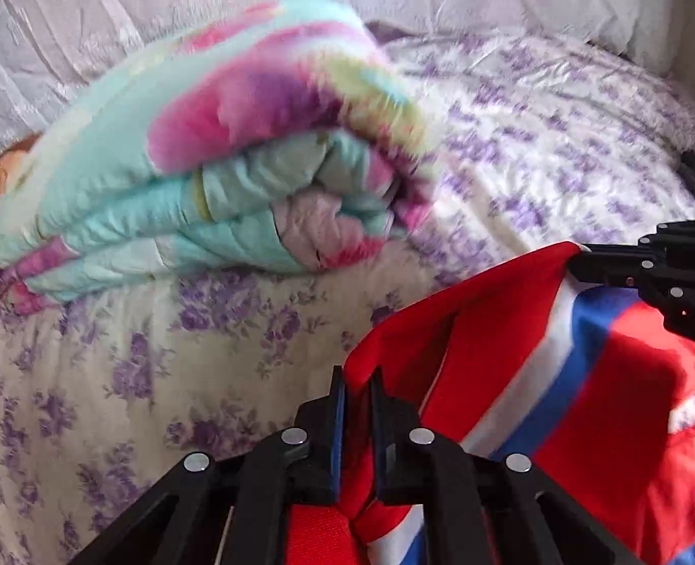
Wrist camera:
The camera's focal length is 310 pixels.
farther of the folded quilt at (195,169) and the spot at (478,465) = folded quilt at (195,169)
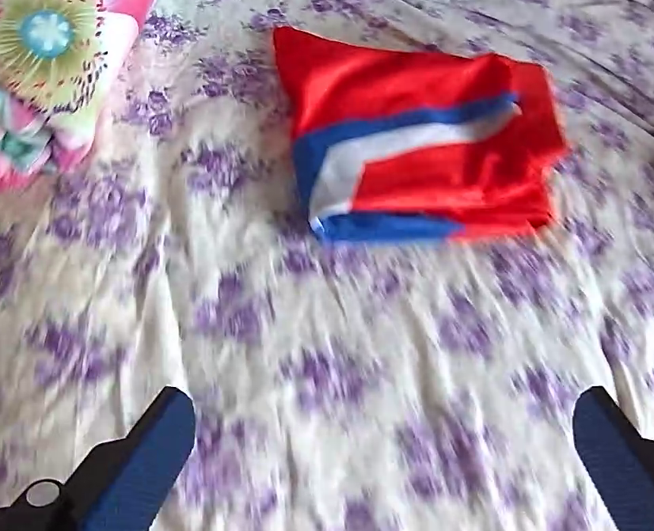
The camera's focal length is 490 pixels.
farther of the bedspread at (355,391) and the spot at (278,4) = spot at (278,4)
